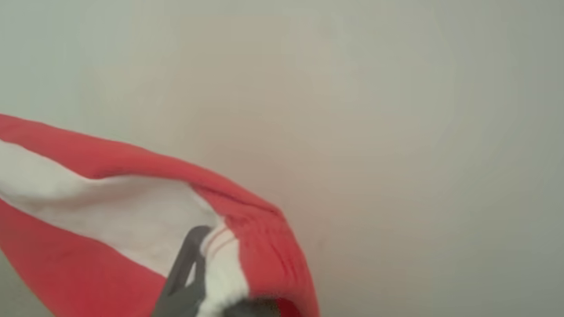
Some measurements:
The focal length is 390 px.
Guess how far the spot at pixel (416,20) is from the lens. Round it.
About 0.26 m

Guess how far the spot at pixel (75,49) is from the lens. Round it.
About 0.42 m

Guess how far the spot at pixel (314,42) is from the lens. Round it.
About 0.30 m

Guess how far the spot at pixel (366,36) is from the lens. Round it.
About 0.28 m

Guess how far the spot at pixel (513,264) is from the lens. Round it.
About 0.27 m

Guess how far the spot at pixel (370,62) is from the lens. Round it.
About 0.28 m

